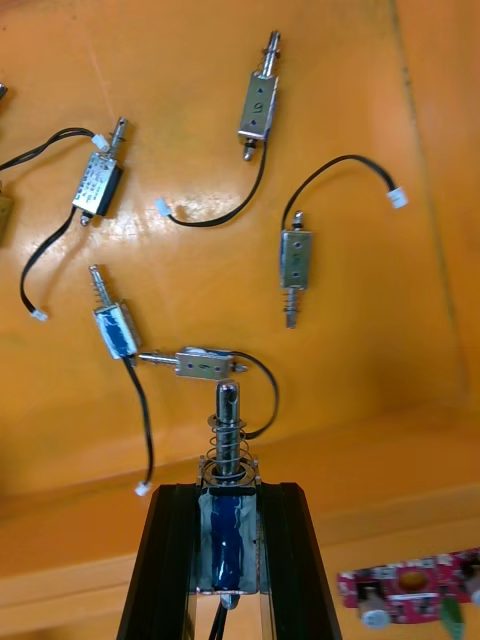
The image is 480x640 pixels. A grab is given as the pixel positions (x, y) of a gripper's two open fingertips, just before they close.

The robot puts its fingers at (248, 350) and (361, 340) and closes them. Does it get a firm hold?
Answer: No

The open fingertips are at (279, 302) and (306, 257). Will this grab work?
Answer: No

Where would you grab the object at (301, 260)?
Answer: [[258, 279], [327, 279]]

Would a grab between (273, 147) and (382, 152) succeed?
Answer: No

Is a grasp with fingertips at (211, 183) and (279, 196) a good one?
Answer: No

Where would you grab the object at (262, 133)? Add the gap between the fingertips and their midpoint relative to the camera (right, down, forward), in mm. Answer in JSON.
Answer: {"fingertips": [[225, 95], [296, 107]], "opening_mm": 36, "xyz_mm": [15, -106, 198]}

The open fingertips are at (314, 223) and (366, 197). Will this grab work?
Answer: No

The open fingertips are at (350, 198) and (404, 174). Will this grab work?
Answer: Yes

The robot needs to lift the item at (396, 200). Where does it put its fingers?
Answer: [[347, 191], [406, 181]]

